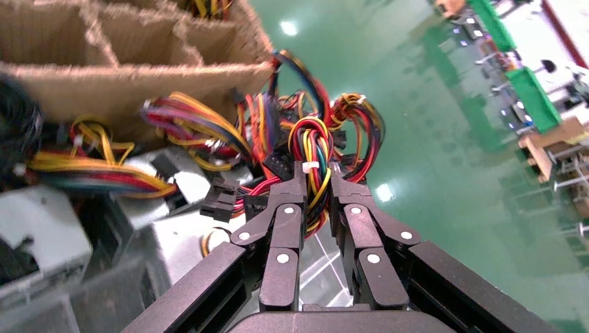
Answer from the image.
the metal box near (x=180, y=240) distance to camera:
26.3 cm
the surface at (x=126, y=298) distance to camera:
34.4 cm
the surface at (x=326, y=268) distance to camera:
53.0 cm
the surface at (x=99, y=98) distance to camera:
27.4 cm
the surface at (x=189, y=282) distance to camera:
8.1 cm
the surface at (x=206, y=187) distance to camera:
30.1 cm
